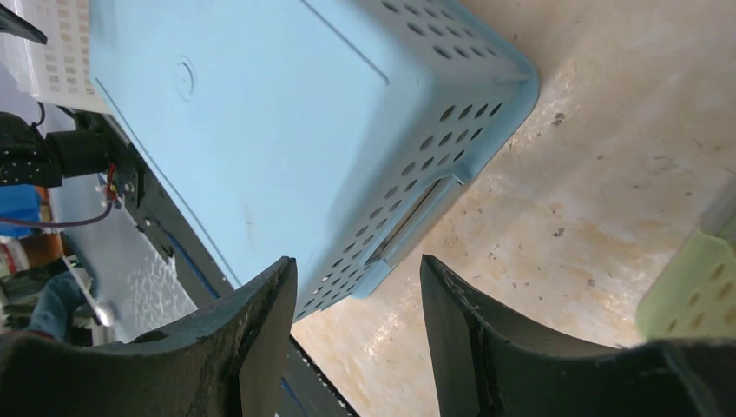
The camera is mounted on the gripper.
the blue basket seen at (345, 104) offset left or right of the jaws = left by 0.5 cm
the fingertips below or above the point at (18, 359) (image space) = above
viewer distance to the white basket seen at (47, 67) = 35.0 cm
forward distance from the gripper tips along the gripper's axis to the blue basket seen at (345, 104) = 4.4 cm
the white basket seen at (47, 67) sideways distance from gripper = left by 29.9 cm
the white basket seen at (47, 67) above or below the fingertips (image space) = above
